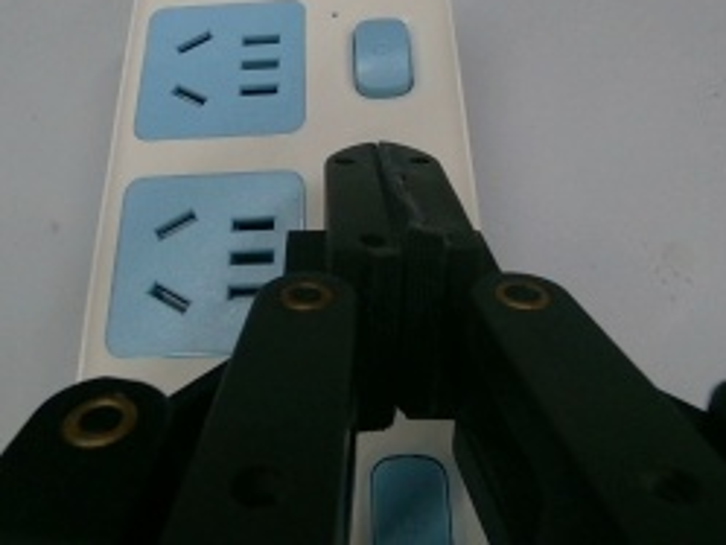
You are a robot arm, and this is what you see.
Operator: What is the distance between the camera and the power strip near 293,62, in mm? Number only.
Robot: 130
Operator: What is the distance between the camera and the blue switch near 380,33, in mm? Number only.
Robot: 130
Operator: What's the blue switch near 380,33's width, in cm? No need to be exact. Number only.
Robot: 1
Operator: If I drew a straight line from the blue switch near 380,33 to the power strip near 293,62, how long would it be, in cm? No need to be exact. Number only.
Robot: 2
